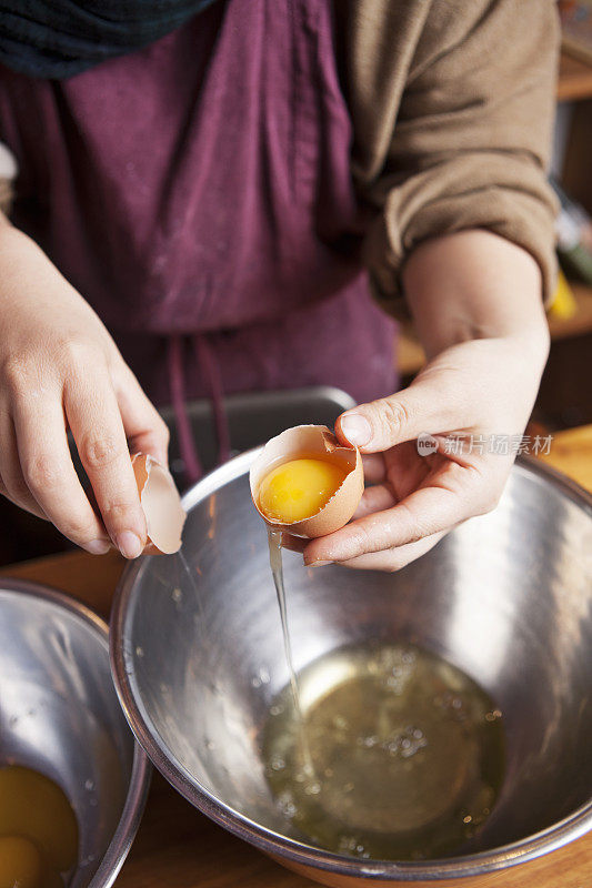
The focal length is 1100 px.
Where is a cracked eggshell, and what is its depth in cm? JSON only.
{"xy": [312, 448], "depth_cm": 44.2}
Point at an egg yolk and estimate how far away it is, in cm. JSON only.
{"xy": [299, 488], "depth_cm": 42.5}
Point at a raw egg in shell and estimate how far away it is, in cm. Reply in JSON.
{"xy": [307, 482], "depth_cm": 42.7}
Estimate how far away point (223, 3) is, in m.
0.462
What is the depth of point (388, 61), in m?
0.469
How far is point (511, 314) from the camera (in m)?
0.466
